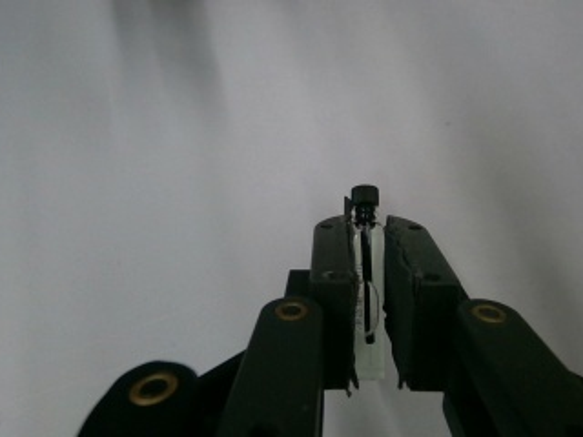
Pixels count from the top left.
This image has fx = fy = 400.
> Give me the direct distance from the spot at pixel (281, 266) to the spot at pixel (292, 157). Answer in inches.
1.6 inches
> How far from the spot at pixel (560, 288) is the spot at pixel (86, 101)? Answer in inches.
7.5 inches
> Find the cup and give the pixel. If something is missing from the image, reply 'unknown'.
unknown
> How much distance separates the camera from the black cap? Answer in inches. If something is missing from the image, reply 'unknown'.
3.5 inches
